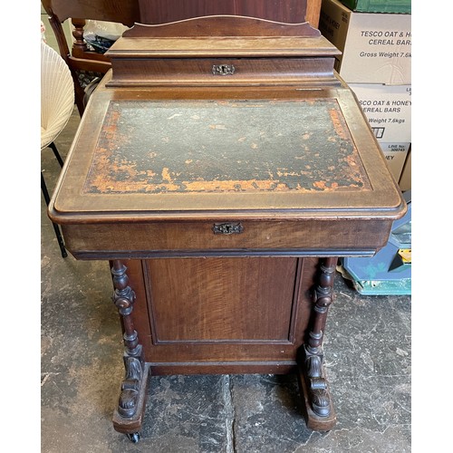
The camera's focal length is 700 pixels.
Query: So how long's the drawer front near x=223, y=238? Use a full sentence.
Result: The longest visible dimension of the drawer front near x=223, y=238 is 51.1 cm.
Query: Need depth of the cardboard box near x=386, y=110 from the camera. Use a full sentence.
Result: Measured from the camera, the cardboard box near x=386, y=110 is 166.1 cm away.
